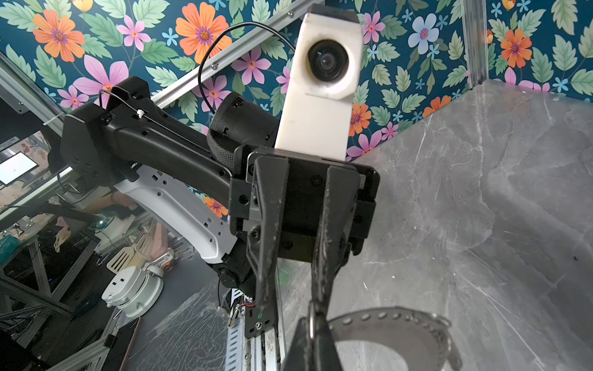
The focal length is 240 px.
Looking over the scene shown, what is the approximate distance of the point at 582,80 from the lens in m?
0.461

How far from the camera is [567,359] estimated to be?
0.808 ft

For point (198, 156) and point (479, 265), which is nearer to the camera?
point (198, 156)

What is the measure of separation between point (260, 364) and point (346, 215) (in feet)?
1.353

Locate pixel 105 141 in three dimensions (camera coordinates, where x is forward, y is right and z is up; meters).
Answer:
(0.296, -0.219, 0.047)

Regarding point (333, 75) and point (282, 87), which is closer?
point (333, 75)

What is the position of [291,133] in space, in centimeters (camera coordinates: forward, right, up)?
(15.9, -0.3, 3.2)

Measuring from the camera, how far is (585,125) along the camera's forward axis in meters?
0.419

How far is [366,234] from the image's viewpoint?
0.576 feet

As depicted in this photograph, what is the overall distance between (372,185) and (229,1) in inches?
23.22

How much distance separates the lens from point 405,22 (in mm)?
633

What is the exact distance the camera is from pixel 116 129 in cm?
28.0

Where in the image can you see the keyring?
[311,322]

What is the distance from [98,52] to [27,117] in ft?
0.982

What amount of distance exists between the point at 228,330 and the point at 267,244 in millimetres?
500

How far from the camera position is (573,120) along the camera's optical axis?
0.439 metres

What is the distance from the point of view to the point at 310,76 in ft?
0.452

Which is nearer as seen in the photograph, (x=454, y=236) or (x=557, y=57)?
(x=454, y=236)
